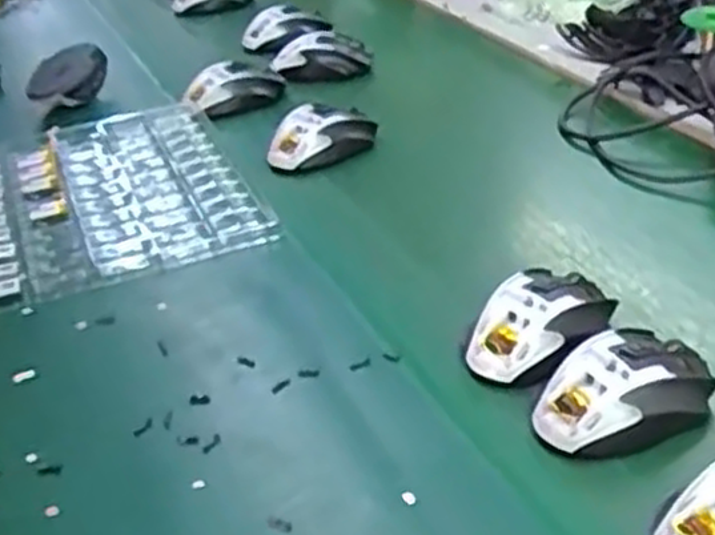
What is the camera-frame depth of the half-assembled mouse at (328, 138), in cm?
91.8
